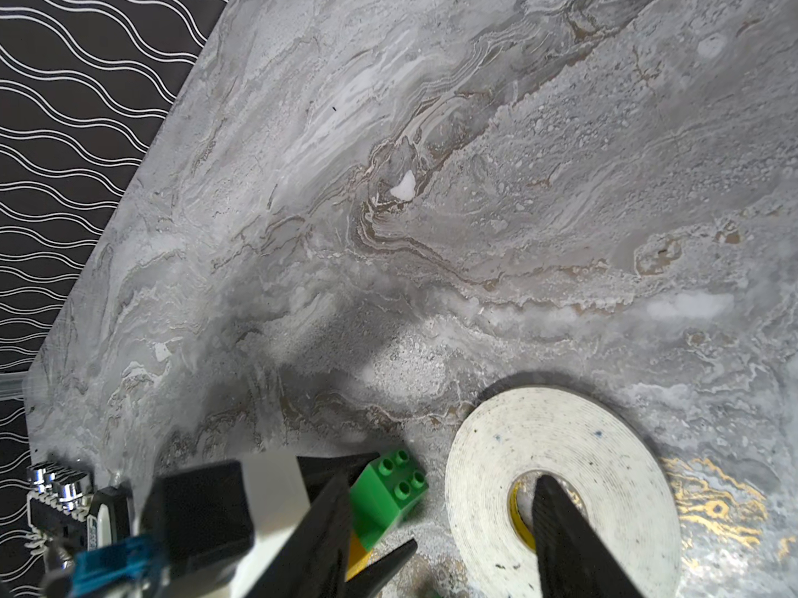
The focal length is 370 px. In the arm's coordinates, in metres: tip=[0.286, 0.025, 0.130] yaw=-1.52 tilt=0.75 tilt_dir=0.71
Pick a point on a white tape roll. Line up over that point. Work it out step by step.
White tape roll: at (538, 428)
Going straight down, the gripper lands at: (553, 414)
Offset right in the image ≈ -0.007 m
Offset up in the image ≈ -0.008 m
Image right, in the arm's axes = (cos(yaw), sin(yaw)) = (cos(-1.52), sin(-1.52)) = (0.051, -0.999)
Image up, in the arm's axes = (-sin(yaw), cos(yaw)) = (0.999, 0.051)
Move = offset right × image right + offset up × image up = -0.007 × (0.051, -0.999) + (-0.008) × (0.999, 0.051) = (-0.008, 0.007) m
Goal = tip + move = (0.286, 0.025) + (-0.008, 0.007) = (0.278, 0.032) m
Distance to move = √((-0.008)² + 0.007²) = 0.011 m
Lined up before moving (within 0.02 m)? 0.011 < 0.02, so yes
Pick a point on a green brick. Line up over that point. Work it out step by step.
Green brick: at (388, 490)
Going straight down, the gripper lands at: (553, 414)
Offset right in the image ≈ -0.094 m
Offset up in the image ≈ -0.048 m
Image right, in the arm's axes = (cos(yaw), sin(yaw)) = (cos(-1.52), sin(-1.52)) = (0.051, -0.999)
Image up, in the arm's axes = (-sin(yaw), cos(yaw)) = (0.999, 0.051)
Move = offset right × image right + offset up × image up = -0.094 × (0.051, -0.999) + (-0.048) × (0.999, 0.051) = (-0.053, 0.091) m
Goal = tip + move = (0.286, 0.025) + (-0.053, 0.091) = (0.233, 0.116) m
Distance to move = √((-0.053)² + 0.091²) = 0.105 m
Lined up before moving (within 0.02 m)? 0.105 ≥ 0.02, so no
